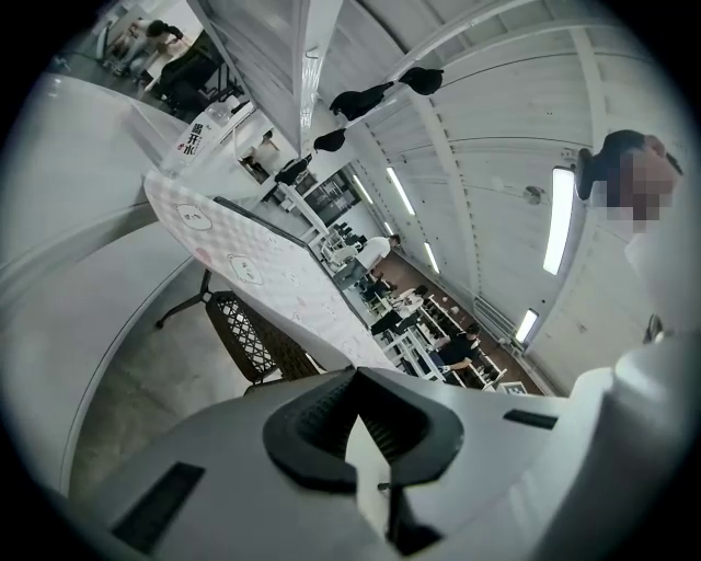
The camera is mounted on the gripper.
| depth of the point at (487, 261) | 91.2 inches |
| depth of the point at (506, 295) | 99.1 inches |
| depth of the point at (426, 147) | 62.3 inches |
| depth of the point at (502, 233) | 70.7 inches |
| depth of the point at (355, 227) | 146.0 inches |
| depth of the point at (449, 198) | 77.5 inches |
